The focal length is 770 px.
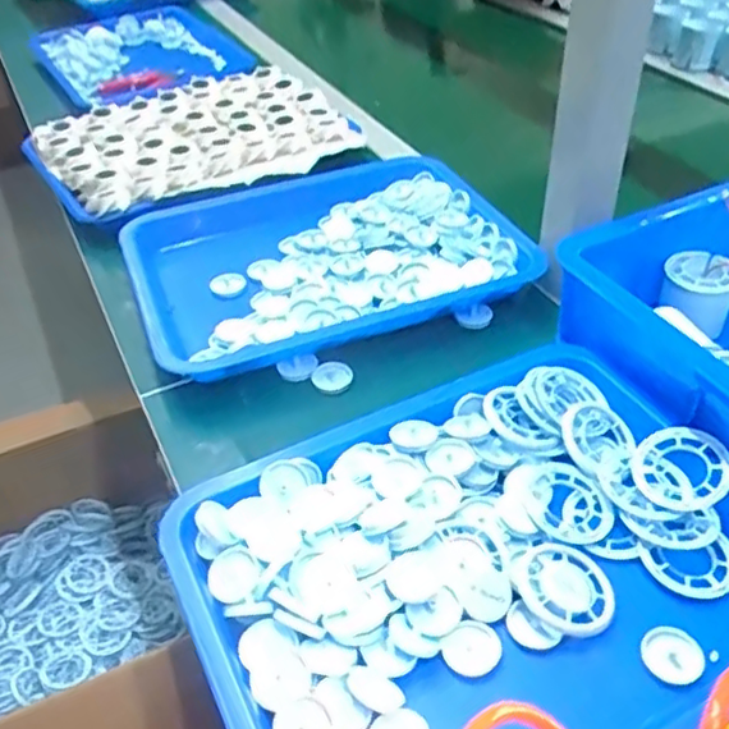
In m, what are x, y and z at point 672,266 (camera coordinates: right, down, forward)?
(0.239, -0.076, 0.598)

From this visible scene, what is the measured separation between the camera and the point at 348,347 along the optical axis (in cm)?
61.2

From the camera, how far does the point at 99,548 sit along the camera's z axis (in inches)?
43.52

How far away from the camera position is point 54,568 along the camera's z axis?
1054mm

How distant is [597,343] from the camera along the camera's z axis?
0.572 meters

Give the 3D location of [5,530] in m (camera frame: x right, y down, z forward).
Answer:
(-0.501, 0.231, 1.074)

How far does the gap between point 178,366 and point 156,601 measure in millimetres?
574

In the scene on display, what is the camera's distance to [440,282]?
657 millimetres

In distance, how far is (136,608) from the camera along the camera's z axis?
1020 millimetres

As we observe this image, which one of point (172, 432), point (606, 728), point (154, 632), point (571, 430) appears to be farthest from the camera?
point (154, 632)

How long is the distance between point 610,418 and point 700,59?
2.469ft

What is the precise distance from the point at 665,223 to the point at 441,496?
0.305 metres

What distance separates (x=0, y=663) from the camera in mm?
960

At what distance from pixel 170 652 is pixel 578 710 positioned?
49.9 centimetres

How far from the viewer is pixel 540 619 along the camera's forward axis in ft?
1.406

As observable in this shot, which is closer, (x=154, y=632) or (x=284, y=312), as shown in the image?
(x=284, y=312)

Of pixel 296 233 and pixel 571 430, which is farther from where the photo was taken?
pixel 296 233

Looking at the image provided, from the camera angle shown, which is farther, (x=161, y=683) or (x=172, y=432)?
(x=161, y=683)

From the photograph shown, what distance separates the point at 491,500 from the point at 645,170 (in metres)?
0.638

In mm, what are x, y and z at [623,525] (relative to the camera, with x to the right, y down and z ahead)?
(159, 99, 472)

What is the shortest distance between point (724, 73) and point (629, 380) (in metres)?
0.701

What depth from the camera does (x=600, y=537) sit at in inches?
18.51

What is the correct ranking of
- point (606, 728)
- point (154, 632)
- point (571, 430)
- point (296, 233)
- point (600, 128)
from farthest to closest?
point (154, 632) → point (296, 233) → point (600, 128) → point (571, 430) → point (606, 728)
